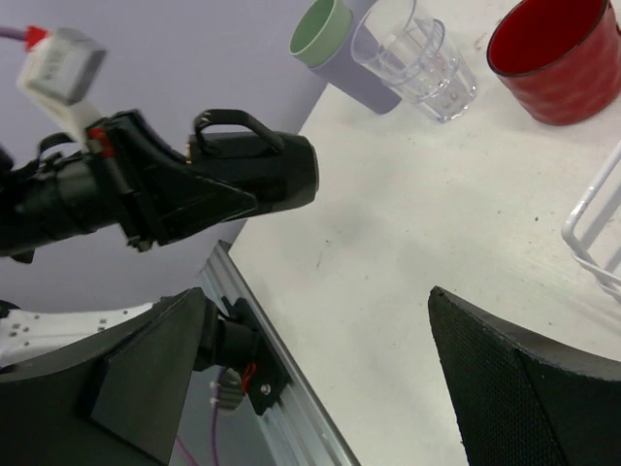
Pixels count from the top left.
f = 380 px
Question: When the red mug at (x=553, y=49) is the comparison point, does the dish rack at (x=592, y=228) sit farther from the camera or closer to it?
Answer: closer

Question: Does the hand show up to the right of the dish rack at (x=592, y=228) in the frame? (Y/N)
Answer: N

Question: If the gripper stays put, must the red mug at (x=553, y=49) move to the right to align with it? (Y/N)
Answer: N

